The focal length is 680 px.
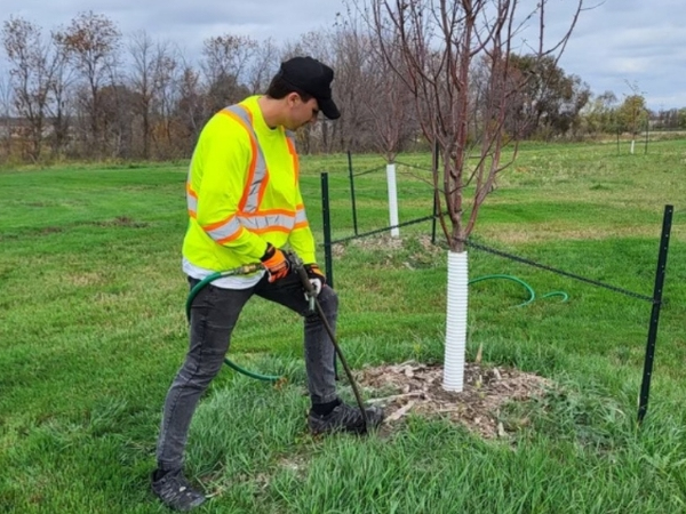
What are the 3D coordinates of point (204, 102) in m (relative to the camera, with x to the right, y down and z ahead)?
(-6.90, -7.72, 34.54)

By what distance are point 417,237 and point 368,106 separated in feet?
8.69

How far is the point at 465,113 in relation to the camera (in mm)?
3330

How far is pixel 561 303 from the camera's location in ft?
21.9

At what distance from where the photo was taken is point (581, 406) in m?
3.47

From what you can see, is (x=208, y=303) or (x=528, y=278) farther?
(x=528, y=278)

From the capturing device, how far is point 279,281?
123 inches

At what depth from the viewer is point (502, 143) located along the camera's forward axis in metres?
3.54

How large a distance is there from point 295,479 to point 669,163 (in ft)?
87.8

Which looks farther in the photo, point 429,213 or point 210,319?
point 429,213

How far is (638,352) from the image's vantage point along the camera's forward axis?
204 inches

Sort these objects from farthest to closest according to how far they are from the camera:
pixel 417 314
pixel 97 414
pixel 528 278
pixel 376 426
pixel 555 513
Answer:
1. pixel 528 278
2. pixel 417 314
3. pixel 97 414
4. pixel 376 426
5. pixel 555 513

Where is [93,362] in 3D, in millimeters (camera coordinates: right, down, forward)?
(-1861, 790, 5228)

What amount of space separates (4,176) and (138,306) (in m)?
19.5

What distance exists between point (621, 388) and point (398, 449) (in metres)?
1.48

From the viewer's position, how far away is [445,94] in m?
3.67

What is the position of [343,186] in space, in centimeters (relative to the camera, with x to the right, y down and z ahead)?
(3, -221, 2150)

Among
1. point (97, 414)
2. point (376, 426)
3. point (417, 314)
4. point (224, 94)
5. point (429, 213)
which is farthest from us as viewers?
point (224, 94)

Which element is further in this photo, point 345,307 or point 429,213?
point 429,213

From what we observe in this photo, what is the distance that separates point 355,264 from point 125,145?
30.5m

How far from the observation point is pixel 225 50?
122ft

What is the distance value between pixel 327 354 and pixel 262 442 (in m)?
0.52

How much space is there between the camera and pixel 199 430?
11.1 ft
